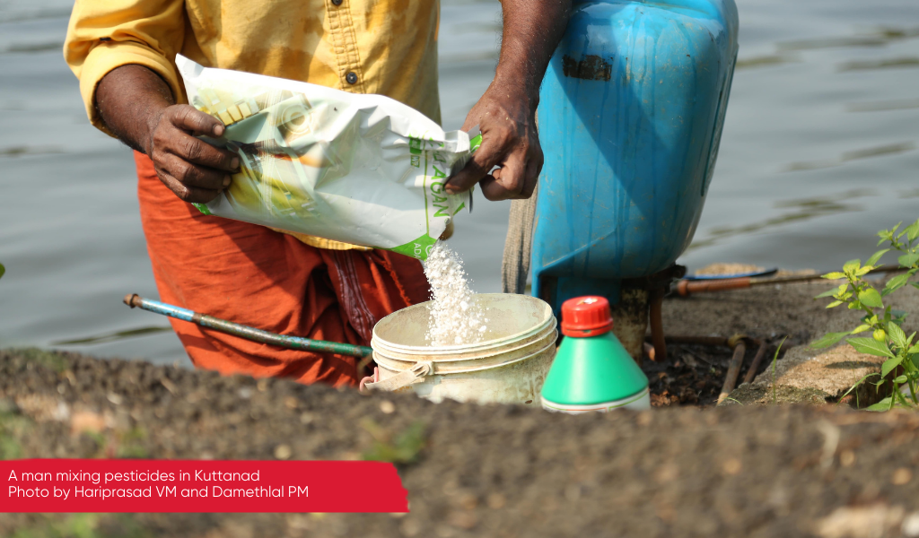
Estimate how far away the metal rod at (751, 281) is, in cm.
283.0
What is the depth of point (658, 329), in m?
2.615
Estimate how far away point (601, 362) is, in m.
2.039
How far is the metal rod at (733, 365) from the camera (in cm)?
255.7
